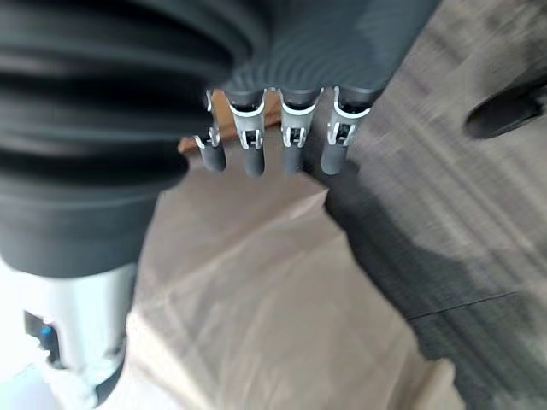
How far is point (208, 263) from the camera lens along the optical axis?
1.406 ft

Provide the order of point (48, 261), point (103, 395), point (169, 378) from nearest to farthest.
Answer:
point (48, 261)
point (103, 395)
point (169, 378)

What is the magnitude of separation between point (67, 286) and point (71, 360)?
0.045 metres

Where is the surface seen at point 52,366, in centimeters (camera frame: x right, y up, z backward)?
(-7.7, -5.5, -10.0)

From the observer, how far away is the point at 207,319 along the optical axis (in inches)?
15.69

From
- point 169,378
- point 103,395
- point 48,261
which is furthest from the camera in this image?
point 169,378

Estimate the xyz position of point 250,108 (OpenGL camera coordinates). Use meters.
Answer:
(-0.005, 0.055, -0.137)

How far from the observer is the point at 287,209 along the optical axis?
20.51 inches

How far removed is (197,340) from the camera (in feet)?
1.259

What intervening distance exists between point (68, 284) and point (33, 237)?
1.4 cm

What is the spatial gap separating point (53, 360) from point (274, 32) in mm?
126

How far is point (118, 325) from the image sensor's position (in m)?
0.090

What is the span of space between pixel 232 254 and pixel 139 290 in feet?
0.480

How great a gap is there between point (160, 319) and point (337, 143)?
342 millimetres

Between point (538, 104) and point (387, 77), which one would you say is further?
point (538, 104)

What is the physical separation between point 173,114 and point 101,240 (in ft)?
0.113

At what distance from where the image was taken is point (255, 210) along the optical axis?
0.497 metres

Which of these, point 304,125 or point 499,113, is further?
point 499,113

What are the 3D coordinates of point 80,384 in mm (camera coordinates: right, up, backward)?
(-73, -68, -110)

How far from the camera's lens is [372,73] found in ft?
0.258

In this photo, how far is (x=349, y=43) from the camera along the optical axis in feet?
0.215

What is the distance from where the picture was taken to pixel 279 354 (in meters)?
0.417

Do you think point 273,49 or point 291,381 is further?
point 291,381
